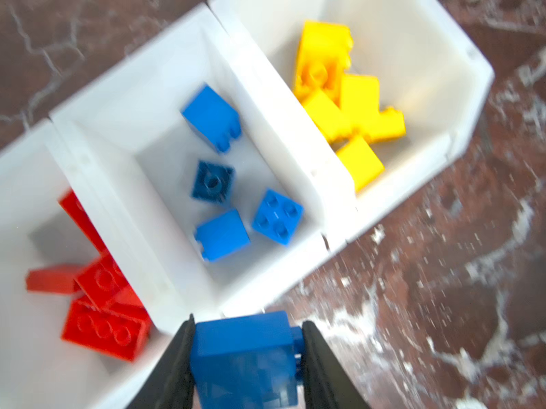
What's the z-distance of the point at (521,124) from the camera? Estimated at 24 cm.
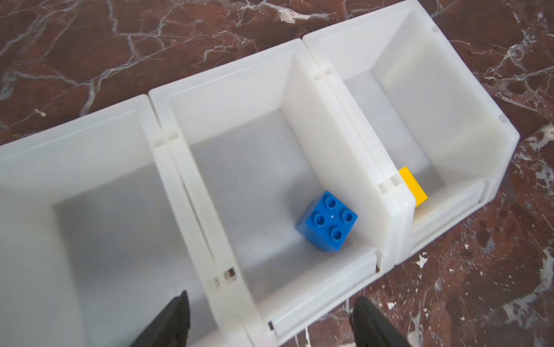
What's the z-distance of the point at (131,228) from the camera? Estimated at 21 cm.
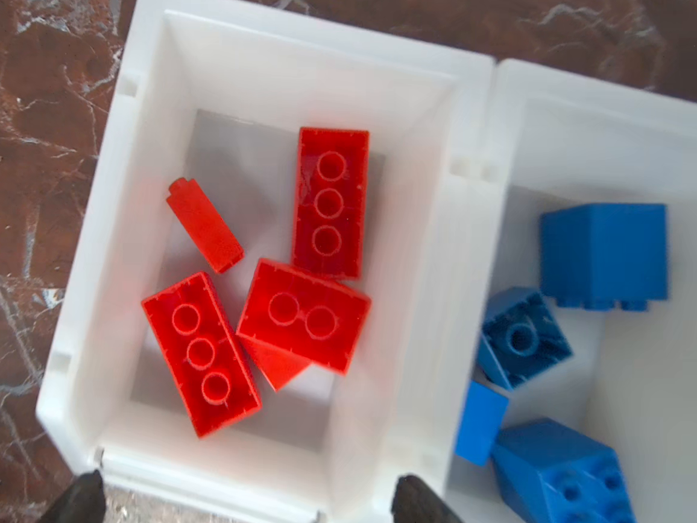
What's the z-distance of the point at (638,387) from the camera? Estimated at 21 cm.
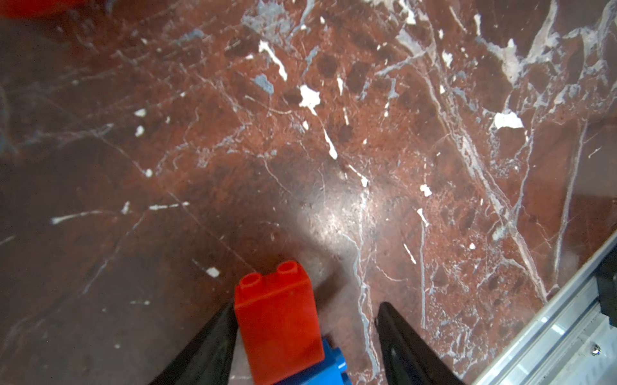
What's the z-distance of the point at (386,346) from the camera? Estimated at 9 cm.
